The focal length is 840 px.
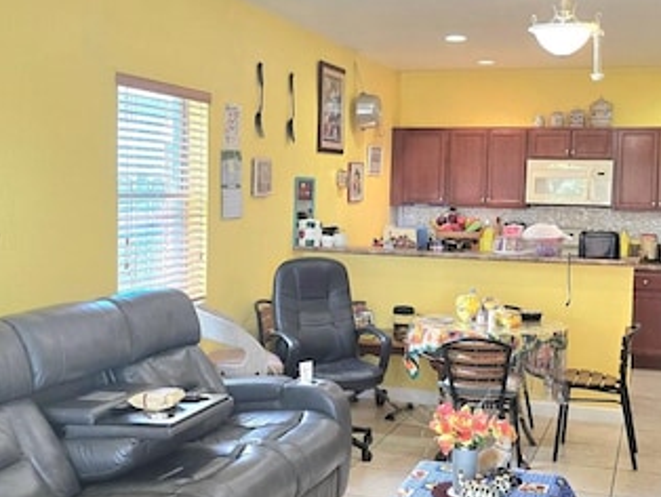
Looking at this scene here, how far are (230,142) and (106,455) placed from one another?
2.53m

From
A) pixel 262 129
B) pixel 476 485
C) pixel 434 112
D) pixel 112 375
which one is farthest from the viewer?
pixel 434 112

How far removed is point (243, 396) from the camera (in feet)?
13.7

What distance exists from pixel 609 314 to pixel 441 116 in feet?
11.0

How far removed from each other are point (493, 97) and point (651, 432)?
3890 mm

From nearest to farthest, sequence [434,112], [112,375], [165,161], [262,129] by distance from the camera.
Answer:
[112,375] → [165,161] → [262,129] → [434,112]

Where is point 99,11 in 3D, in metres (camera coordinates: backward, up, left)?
(-4.05, 1.12, 1.08)

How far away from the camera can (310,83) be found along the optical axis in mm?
6413

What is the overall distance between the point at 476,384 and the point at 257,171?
2119mm

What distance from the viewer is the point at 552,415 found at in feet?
18.6

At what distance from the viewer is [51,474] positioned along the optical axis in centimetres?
308

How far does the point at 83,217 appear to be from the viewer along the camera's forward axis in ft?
13.2

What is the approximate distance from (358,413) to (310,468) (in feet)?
7.35

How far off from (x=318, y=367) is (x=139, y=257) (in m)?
1.30

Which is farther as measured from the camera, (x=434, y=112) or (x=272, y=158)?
(x=434, y=112)

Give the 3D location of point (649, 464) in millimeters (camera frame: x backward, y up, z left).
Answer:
(-4749, -1250, -1847)

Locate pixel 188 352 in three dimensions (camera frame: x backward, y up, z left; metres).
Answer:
(-4.12, -0.50, 0.68)

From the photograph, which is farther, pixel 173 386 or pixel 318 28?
pixel 318 28

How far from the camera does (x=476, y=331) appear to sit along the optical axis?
4.87 metres

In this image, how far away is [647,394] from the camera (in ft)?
20.9

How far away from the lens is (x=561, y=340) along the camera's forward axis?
4.93 m

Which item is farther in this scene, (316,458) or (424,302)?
(424,302)

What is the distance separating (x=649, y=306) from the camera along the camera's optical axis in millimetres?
7186
